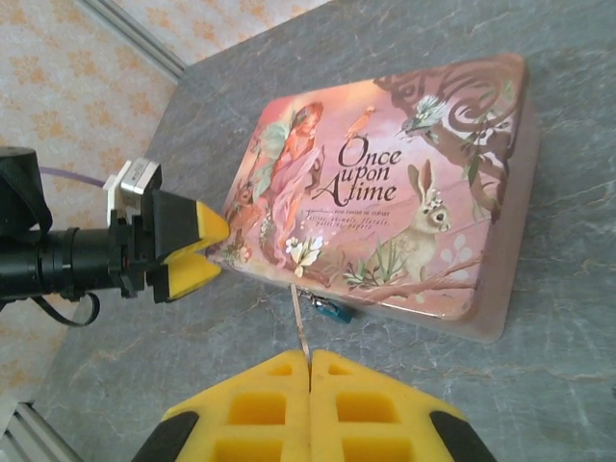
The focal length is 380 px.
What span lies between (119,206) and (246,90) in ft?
1.09

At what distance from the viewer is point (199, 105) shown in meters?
0.70

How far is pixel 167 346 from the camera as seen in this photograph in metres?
0.47

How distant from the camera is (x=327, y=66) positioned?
1.643 ft

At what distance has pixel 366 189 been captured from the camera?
254 millimetres

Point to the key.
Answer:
(300, 322)

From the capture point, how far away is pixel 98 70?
0.74 meters

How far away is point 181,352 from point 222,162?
27.5 centimetres

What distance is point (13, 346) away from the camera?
2.108 ft

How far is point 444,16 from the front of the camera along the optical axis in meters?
0.41

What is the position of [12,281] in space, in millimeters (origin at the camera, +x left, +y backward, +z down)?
(241, -300, 43)

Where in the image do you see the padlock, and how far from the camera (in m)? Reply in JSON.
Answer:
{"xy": [332, 310], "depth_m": 0.311}

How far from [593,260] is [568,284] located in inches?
0.85

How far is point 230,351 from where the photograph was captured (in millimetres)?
398

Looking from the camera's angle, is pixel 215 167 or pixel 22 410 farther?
pixel 22 410

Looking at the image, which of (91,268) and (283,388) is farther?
(91,268)

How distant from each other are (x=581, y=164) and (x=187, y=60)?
2.654ft

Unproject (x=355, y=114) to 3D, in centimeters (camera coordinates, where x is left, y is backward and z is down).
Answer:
(-3.3, -28.7, -8.7)

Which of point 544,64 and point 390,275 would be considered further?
point 544,64
